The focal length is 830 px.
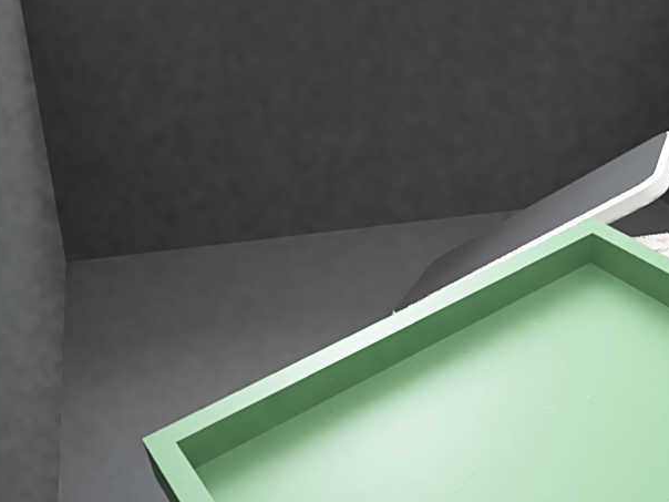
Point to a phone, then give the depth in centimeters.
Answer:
(557,214), 36.6 centimeters

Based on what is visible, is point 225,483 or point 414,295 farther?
point 414,295

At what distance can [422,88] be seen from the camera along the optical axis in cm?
46.6

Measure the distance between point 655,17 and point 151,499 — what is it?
384 mm

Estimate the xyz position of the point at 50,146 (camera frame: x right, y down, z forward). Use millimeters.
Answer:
(-146, -54, 428)

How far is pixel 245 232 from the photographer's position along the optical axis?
48.1cm

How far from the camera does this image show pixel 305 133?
1.511 feet

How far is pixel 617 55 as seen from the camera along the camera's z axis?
0.488 meters

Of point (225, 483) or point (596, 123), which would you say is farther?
point (596, 123)

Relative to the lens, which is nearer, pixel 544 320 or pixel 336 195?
pixel 544 320

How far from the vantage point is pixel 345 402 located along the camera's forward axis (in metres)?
0.262

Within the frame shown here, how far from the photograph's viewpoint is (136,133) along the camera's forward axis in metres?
0.436

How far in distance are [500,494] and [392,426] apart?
40 millimetres

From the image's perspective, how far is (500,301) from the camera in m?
0.290

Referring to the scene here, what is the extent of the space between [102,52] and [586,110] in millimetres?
282

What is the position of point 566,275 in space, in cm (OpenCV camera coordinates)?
(8.5, 0.9, 30.4)

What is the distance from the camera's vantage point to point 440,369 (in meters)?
0.270

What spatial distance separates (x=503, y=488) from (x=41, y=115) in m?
0.304
